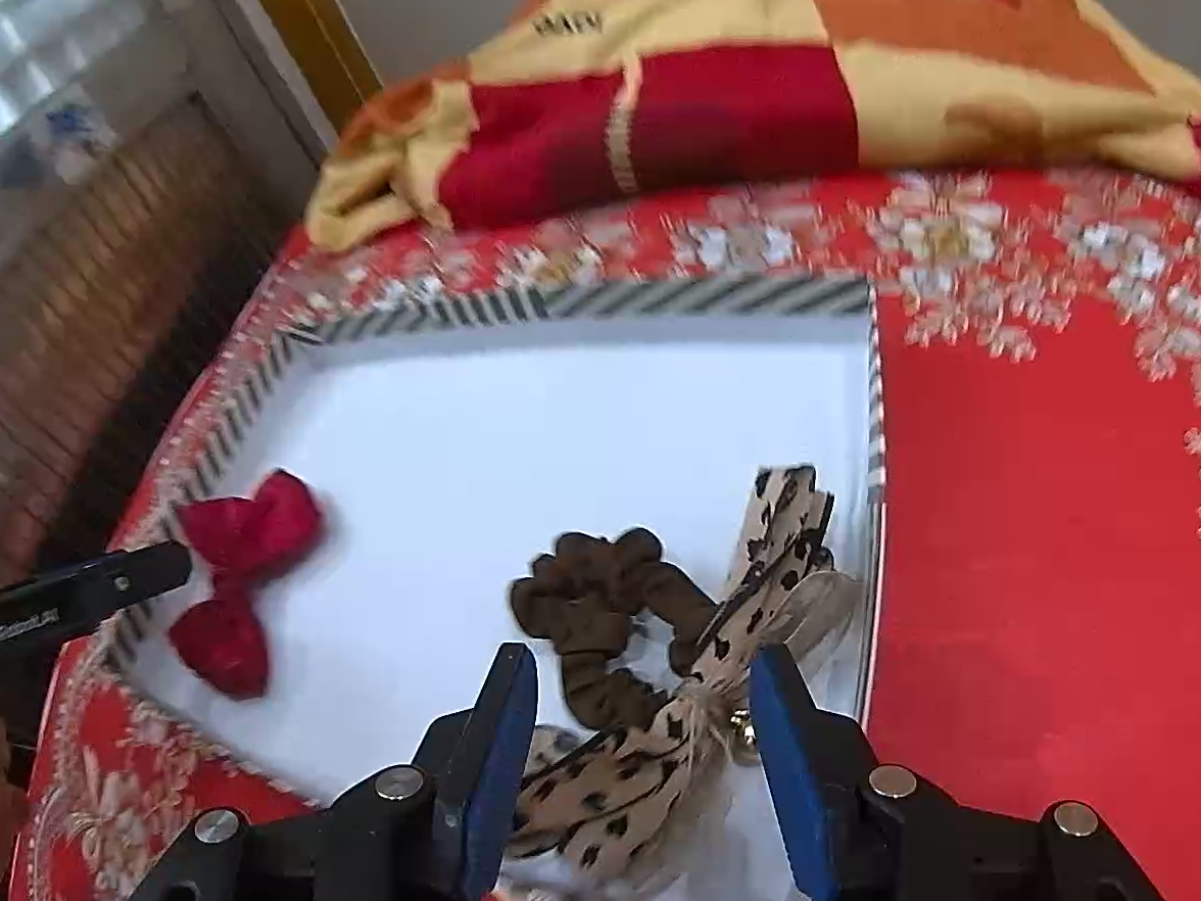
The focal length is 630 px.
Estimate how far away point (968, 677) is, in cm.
16.9
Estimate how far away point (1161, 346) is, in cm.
20.6
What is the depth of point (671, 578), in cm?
19.3
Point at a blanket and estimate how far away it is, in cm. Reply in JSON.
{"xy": [794, 9], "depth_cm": 32.1}
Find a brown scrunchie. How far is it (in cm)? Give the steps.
Position in the image: (578, 596)
Endpoints: (561, 668), (676, 567)
Apparent size = sqrt((676 - 561)^2 + (668 - 567)^2) = 153 px
True size ≈ 4.7 cm
Distance = focal length * true size / apparent size = 630 * 4.7 / 153 = 19.4 cm
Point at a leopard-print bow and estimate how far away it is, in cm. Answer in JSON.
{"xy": [613, 798], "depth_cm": 14.8}
